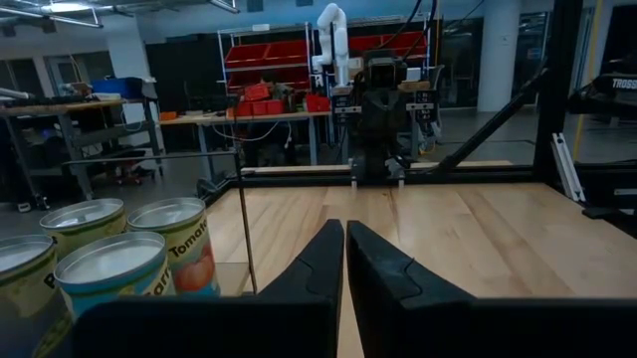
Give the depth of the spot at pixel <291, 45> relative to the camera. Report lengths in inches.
roughly 150.6 in

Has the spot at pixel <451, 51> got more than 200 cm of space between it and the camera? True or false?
true

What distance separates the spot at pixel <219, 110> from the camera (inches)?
roughly 137.2 in

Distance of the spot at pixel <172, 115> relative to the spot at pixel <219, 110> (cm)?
roughly 48.2 cm

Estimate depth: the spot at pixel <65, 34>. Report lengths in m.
roughly 4.530 m

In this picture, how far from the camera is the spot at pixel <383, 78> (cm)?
roughly 57.3 cm

